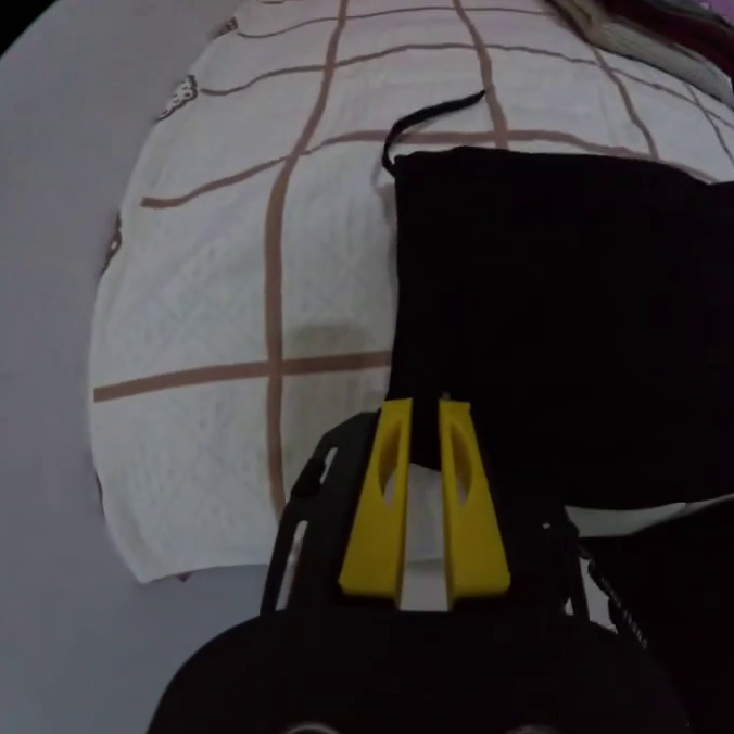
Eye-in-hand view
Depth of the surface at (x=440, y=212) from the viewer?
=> About 22.0 cm
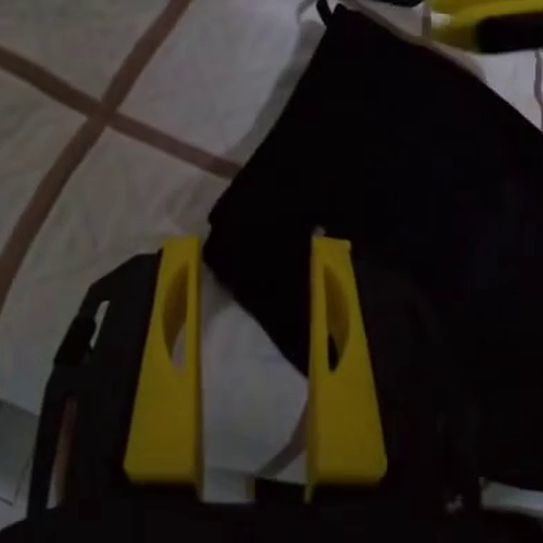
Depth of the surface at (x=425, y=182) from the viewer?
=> About 28.3 cm
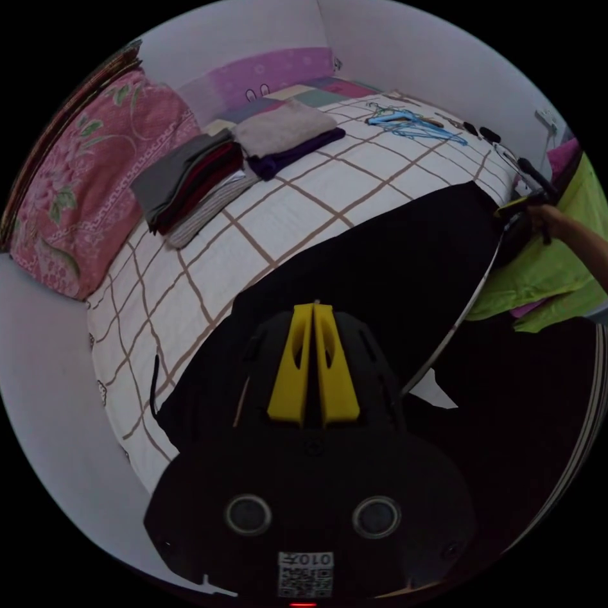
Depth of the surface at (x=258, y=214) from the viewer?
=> About 48.8 cm
